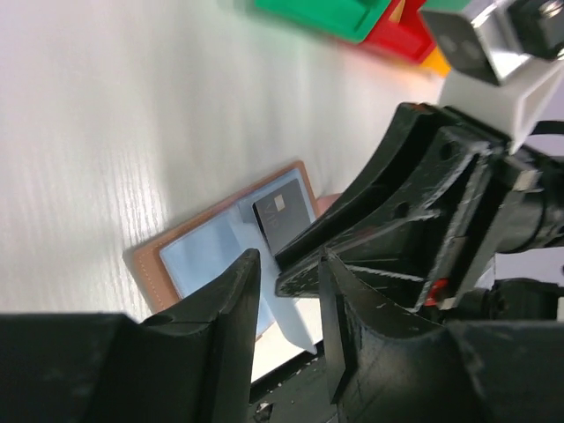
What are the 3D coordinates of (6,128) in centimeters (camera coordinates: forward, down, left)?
(15.2, -3.7, 12.5)

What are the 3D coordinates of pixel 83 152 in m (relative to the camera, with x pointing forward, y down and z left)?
(0.174, -0.031, 0.103)

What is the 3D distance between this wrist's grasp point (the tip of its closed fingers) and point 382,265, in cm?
6.1

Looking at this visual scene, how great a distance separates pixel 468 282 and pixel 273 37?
221 mm

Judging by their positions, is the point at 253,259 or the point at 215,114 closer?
the point at 253,259

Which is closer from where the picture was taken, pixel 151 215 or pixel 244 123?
pixel 151 215

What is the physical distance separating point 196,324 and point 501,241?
174mm

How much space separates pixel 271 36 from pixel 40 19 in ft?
0.51

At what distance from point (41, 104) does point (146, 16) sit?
7.9 centimetres

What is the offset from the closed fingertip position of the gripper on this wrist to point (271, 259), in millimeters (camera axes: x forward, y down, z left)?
(104, 16, 12)

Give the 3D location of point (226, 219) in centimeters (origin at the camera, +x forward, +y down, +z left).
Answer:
(22.8, 0.5, 4.0)

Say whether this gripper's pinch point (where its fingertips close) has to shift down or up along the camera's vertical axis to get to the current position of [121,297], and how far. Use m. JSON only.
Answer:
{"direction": "down", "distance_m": 0.028}

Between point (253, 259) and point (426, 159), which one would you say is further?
point (426, 159)

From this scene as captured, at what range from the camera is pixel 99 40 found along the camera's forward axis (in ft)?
0.58

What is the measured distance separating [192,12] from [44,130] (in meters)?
0.12

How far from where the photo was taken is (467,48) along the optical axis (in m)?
0.14

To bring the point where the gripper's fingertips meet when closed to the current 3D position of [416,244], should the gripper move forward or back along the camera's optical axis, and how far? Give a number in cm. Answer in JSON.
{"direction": "forward", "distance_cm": 3.3}

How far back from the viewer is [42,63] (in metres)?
0.16

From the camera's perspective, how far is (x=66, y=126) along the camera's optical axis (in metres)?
0.17

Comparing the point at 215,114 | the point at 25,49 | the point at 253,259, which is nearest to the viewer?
the point at 253,259

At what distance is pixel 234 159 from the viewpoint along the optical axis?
24.2 cm

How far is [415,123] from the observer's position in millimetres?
173

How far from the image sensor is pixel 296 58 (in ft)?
0.94

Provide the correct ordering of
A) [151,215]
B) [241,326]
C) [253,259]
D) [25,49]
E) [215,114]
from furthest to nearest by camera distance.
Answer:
[215,114]
[151,215]
[25,49]
[253,259]
[241,326]

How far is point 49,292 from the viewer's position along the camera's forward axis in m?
0.16

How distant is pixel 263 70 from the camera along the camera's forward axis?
0.853 ft

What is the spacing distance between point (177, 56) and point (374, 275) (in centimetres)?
17.4
